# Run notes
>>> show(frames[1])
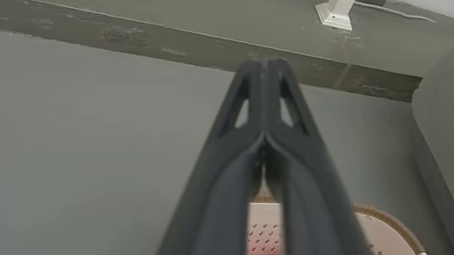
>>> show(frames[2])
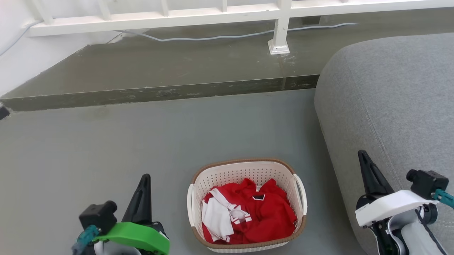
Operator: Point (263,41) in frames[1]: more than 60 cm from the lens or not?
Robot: Yes.
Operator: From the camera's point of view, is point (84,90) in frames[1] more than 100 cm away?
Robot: No.
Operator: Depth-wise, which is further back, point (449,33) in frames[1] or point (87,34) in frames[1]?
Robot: Point (449,33) in frames[1].
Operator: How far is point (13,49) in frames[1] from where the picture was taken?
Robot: 70.2 cm.
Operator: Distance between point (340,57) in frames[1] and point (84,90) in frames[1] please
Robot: 47.8 cm.
